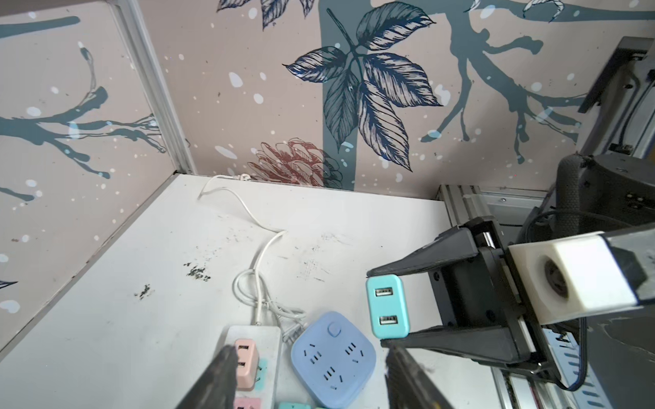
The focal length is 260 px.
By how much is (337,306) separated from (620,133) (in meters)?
0.394

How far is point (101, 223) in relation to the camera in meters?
0.539

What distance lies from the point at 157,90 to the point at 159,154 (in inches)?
6.10

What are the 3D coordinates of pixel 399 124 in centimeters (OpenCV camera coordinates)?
(15.7, -16.6, 59.4)

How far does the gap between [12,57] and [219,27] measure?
0.331 m

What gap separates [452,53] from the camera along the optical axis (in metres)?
0.494

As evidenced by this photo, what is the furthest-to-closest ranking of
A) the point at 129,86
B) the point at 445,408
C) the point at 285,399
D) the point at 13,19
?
the point at 129,86, the point at 13,19, the point at 285,399, the point at 445,408

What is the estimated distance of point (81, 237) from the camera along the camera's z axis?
500 mm

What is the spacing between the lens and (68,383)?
33.9 cm

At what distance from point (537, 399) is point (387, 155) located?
0.473 metres

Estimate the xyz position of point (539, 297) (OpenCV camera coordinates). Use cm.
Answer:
(12.9, 5.3, 16.8)

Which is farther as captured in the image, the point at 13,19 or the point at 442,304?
the point at 13,19

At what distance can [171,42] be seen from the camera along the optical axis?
21.91 inches

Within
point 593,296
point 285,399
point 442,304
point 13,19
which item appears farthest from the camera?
point 13,19

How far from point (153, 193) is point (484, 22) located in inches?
31.60

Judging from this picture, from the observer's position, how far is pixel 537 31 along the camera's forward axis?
1.528 ft

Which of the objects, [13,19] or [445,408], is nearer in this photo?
[445,408]

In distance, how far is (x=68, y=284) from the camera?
469 millimetres

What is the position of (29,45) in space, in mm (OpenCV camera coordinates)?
(-487, -242, 392)

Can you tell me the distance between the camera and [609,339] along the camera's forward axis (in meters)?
0.406

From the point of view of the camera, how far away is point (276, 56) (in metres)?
0.534

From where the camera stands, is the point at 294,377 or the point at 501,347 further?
the point at 294,377

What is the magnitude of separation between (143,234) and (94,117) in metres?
0.244
